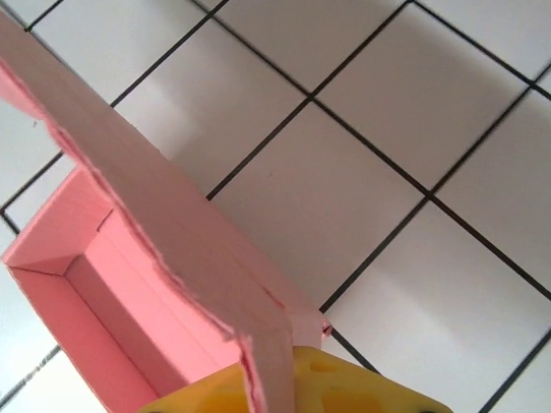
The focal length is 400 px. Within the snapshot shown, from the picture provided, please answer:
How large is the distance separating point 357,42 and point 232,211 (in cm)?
14.3

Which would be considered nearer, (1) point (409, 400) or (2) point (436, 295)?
(1) point (409, 400)

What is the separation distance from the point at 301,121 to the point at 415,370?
0.546 ft

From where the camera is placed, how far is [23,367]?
24.4cm

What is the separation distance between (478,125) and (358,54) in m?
0.091

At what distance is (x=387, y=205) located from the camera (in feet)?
0.805

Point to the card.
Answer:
[149, 218]

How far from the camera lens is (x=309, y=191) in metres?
0.253

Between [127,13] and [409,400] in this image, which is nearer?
[409,400]

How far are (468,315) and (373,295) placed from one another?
2.13 inches

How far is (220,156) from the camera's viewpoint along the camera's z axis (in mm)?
266

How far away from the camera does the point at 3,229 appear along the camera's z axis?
0.269 metres

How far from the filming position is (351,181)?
0.252m

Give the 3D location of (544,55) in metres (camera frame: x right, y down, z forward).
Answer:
(0.174, -0.098, 0.259)

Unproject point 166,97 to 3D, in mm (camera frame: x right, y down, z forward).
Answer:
(-76, -75, 281)

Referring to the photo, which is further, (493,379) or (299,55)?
(299,55)

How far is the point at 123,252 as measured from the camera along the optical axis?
0.795 ft

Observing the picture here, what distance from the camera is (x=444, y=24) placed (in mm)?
272
